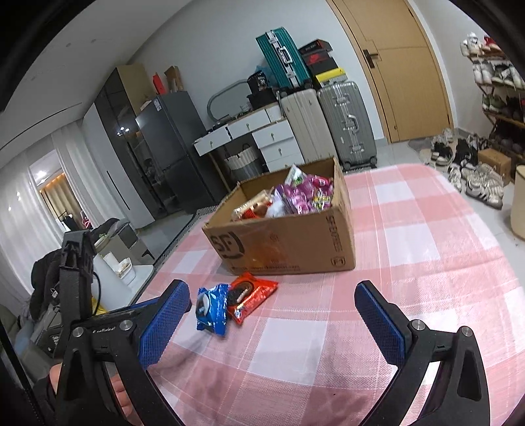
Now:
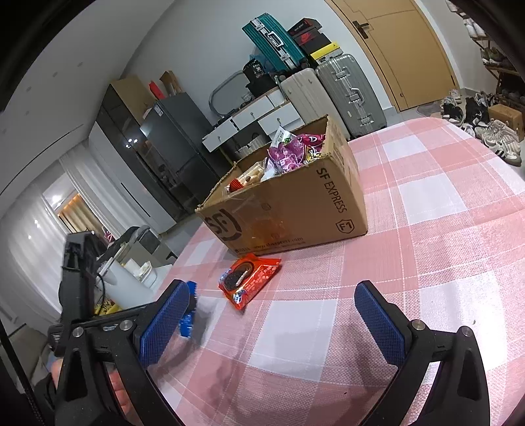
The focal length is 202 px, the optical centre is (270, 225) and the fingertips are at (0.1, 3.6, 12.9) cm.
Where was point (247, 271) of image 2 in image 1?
[247, 290]
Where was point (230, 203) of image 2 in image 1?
[241, 228]
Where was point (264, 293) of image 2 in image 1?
[261, 310]
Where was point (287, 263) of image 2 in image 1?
[283, 286]
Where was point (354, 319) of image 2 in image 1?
[341, 337]
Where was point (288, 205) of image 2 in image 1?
[294, 239]
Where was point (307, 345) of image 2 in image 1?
[301, 356]
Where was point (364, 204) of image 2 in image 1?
[354, 243]
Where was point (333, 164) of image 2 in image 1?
[340, 213]
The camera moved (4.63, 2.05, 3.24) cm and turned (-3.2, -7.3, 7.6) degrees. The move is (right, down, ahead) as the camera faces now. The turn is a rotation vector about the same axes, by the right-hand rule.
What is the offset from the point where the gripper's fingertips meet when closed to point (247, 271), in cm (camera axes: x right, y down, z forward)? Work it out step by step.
Same point in image 1: (247, 290)
Lens distortion: small
With the camera's turn undone = (247, 290) rotated by (3.2, 7.3, -7.6) degrees = (281, 278)
Disparity in x = 281 − 247 = 34 px
Pixels from centre = 281 − 270 = 11 px
Depth = (focal length × move right − pixels from centre × move ahead) ÷ disparity = (202 × 4.63 − 11 × 3.24) ÷ 34 = (935.26 − 35.64) ÷ 34 = 899.62 ÷ 34 = 26.5 cm
Right of the camera ≈ -3.0 cm
Down from the camera ≈ 6.2 cm
Offset = (right, down, depth) − fingertips = (-3.0, 6.2, 26.5) − (0.1, 3.6, 12.9) = (-3.1, 2.6, 13.6) cm
If I closed now, would that point be between the fingertips? no
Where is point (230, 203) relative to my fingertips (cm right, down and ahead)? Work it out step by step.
Same point in image 1: (241, 228)
Lens distortion: small
With the camera's turn undone = (241, 228) rotated by (3.2, 7.3, -7.6) degrees = (267, 219)
Disparity in x = 267 − 230 = 37 px
Pixels from centre = 267 − 270 = -3 px
Depth = (focal length × move right − pixels from centre × move ahead) ÷ disparity = (202 × 4.63 − (-3) × 3.24) ÷ 37 = (935.26 − (-9.72)) ÷ 37 = 944.98 ÷ 37 = 25.5 cm
Right of the camera = (x − centre x) × depth ÷ focal length = (230 − 270) × 25.5 ÷ 202 = -5.0 cm
Down from the camera = (y − centre y) × depth ÷ focal length = (203 − 225) × 25.5 ÷ 202 = -2.8 cm
Offset = (right, down, depth) − fingertips = (-5.0, -2.8, 25.5) − (0.1, 3.6, 12.9) = (-5.1, -6.4, 12.6) cm
If I closed now, would that point be between the fingertips? no
